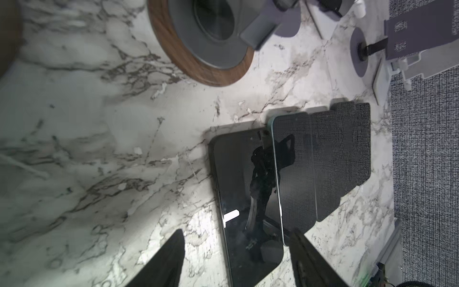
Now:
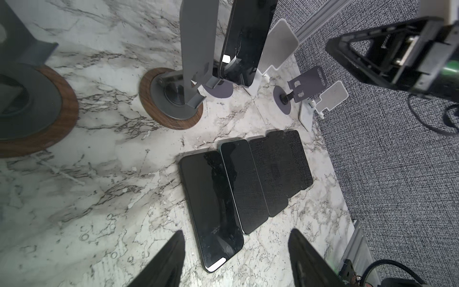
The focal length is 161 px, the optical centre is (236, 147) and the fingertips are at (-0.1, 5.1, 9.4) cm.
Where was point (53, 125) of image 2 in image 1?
out of view
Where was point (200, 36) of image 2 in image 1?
out of view
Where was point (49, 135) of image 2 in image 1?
out of view
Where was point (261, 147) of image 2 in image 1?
[323, 126]
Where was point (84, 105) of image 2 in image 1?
[35, 13]
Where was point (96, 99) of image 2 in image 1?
[62, 4]
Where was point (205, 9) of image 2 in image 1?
out of view
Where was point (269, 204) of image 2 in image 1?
[318, 203]
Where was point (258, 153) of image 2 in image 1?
[318, 134]
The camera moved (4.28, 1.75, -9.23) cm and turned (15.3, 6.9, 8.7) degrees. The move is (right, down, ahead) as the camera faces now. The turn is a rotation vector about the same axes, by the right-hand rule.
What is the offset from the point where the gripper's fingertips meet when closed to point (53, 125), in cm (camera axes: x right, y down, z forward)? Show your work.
Same point in image 1: out of view, so can't triangulate
Depth by eye ≈ 14.9 cm
Right of the camera ≈ -17.0 cm
Down from the camera ≈ -1.9 cm
Offset = (right, down, depth) − fingertips = (-17.0, -1.9, 14.9) − (-0.1, 5.1, 9.4) = (-16.9, -7.0, 5.5) cm
Is that point where the fingertips would close? no
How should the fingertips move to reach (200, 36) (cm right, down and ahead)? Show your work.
Same point in image 1: out of view, so can't triangulate
Depth by eye ≈ 15.9 cm
Right of the camera ≈ -3.5 cm
Down from the camera ≈ -10.3 cm
Offset = (right, down, depth) − fingertips = (-3.5, -10.3, 15.9) − (-0.1, 5.1, 9.4) = (-3.4, -15.4, 6.5) cm
Is that point where the fingertips would close? no
